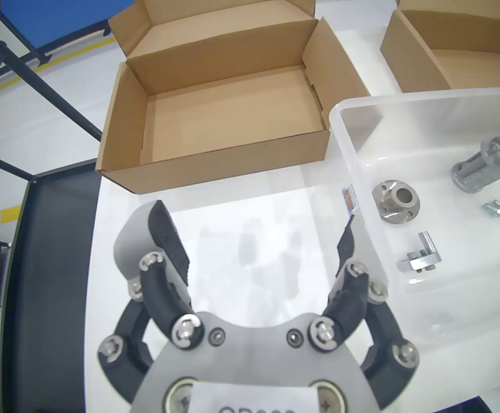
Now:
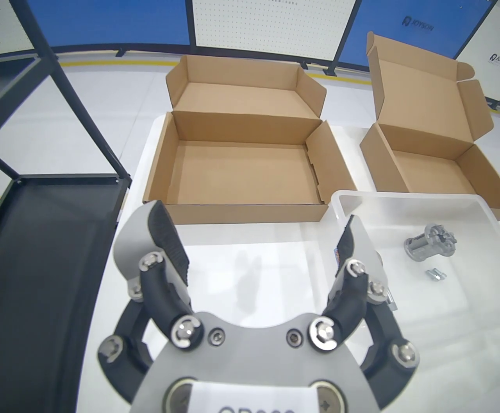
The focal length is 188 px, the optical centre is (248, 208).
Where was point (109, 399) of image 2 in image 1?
hidden
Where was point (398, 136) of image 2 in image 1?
[432, 25]
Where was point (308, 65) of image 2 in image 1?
out of view
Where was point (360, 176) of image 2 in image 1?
[385, 89]
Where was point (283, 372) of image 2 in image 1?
on the gripper
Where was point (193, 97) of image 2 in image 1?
[154, 39]
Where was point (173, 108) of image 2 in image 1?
[127, 57]
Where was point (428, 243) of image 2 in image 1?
[486, 163]
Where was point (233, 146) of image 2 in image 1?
[210, 87]
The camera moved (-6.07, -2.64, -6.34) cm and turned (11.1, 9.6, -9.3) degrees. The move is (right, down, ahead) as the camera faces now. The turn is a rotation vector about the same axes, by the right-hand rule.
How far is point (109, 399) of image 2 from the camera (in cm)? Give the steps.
Same point in image 1: hidden, so can't triangulate
Estimated depth ≈ 19.5 cm
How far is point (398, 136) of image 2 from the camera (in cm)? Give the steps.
Same point in image 1: (432, 25)
Lens distortion: too large to triangulate
Estimated depth ≈ 45.0 cm
